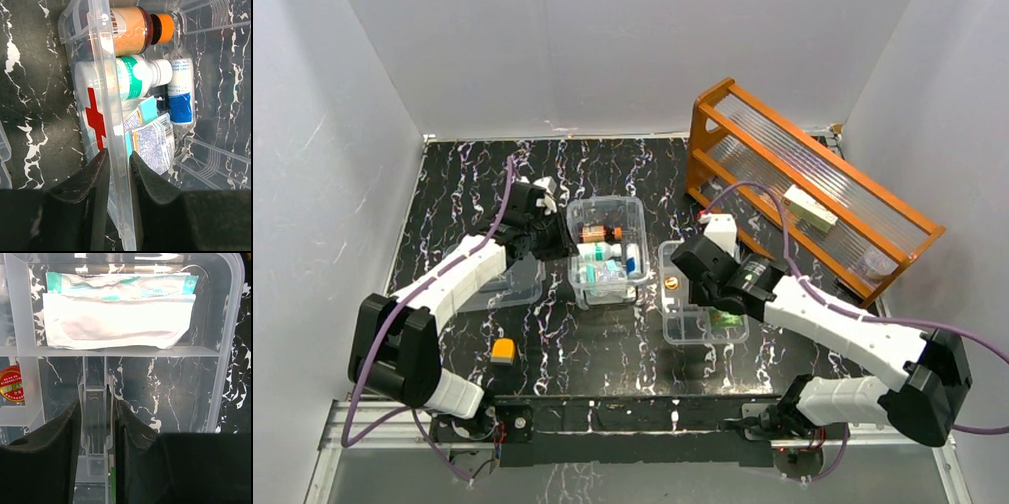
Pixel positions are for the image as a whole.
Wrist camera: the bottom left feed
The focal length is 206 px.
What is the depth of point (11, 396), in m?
0.143
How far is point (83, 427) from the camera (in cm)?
14.5
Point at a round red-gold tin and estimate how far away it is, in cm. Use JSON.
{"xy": [10, 383], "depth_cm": 14.1}
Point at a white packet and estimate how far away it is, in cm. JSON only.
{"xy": [116, 321], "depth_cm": 12.0}
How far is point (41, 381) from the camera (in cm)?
27.7
